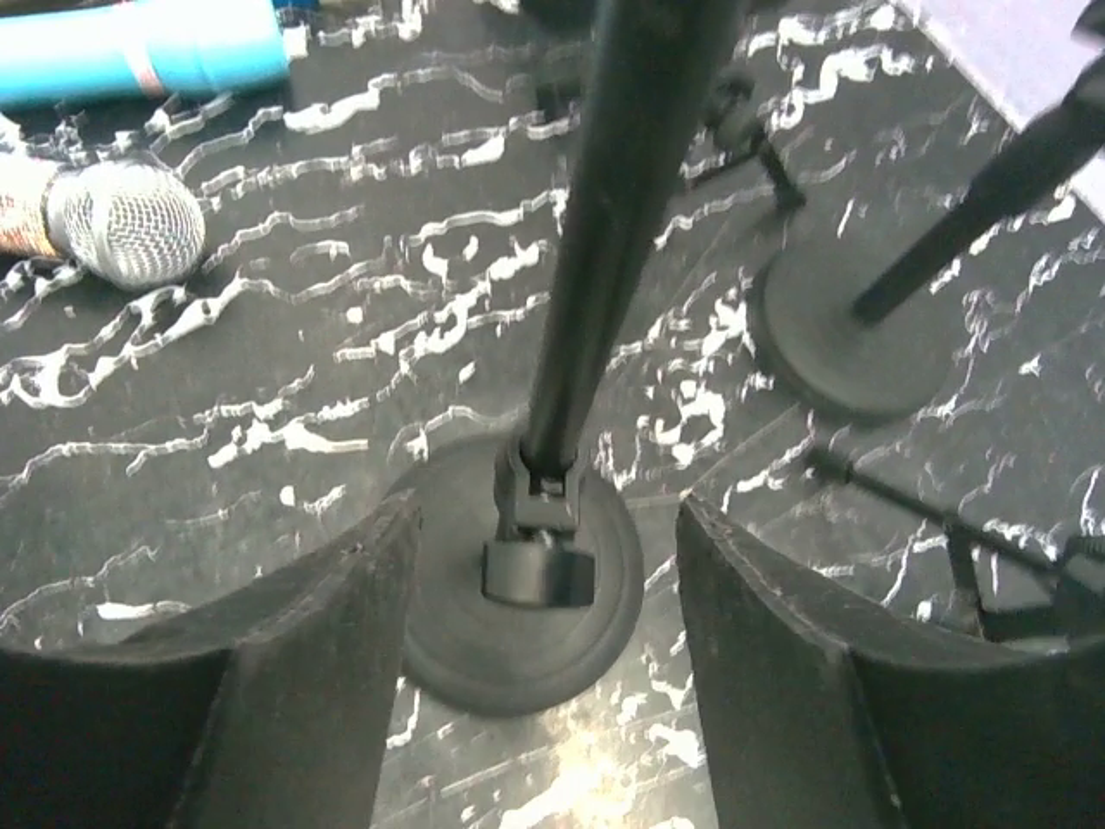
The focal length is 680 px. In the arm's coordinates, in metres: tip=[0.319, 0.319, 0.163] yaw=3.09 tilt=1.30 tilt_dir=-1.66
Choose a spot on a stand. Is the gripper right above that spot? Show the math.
Stand: pixel (605, 225)
Going straight down, the gripper lands at: (546, 511)
Offset right in the picture ≈ -0.005 m (as if seen from straight overhead; perspective puts the point's pixel right of the landing spot)
Offset up in the picture ≈ 0.009 m
Picture right, in the arm's axes = (cos(yaw), sin(yaw)) = (cos(3.09), sin(3.09)) = (-0.999, 0.052)
Picture up, in the arm's axes = (-sin(yaw), cos(yaw)) = (-0.052, -0.999)
Move = offset right × picture right + offset up × picture up = -0.005 × (-0.999, 0.052) + 0.009 × (-0.052, -0.999) = (0.005, -0.009) m
Goal = tip + move = (0.319, 0.319) + (0.005, -0.009) = (0.324, 0.310) m
Length of the move = √(0.005² + (-0.009)²) = 0.010 m
Lined up (within 0.02 m)? 0.010 < 0.02, so yes
